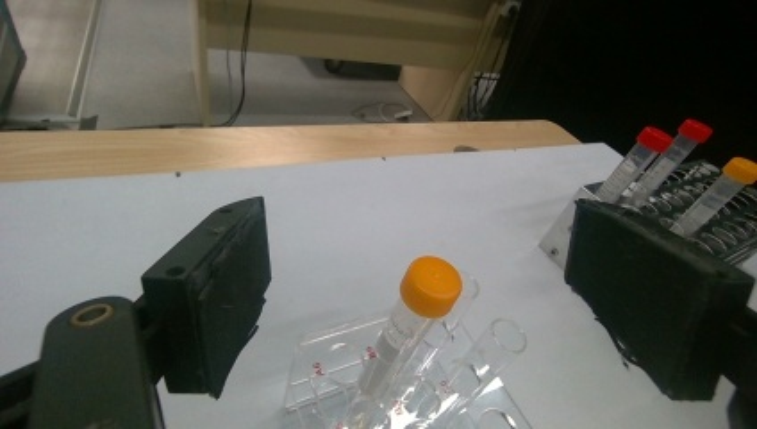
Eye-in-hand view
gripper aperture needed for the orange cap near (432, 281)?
2 cm
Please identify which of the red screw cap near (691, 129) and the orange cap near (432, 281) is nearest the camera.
The orange cap
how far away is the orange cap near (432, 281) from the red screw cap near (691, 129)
32 cm
